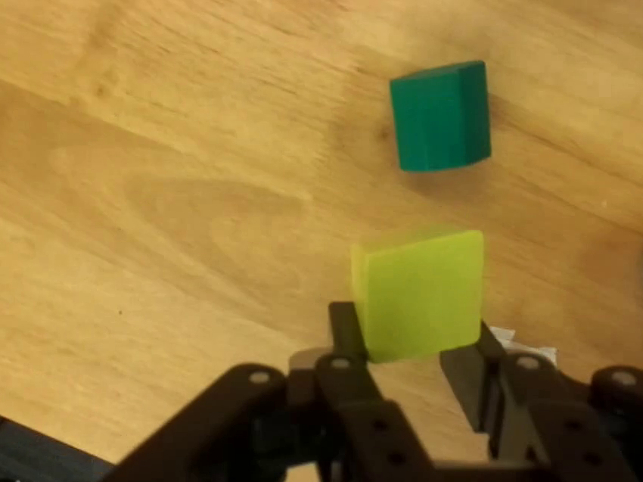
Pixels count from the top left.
### If someone dragged the yellow block seen at 424,295 to the green block seen at 442,116, would that drag bring the object closer to the camera or farther from it?
(a) farther
(b) closer
a

### Please say whether the green block seen at 442,116 is too wide for gripper fingers that open to 2 centimeters.
(a) No
(b) Yes
b

### Using the green block seen at 442,116 as the origin, is the yellow block seen at 424,295 up or down along the image's vertical axis?
(a) up
(b) down
b

### If we moved the green block seen at 442,116 instead of the camera, which way sideways would it need to go to be horizontally centred in the photo?
(a) right
(b) left
b

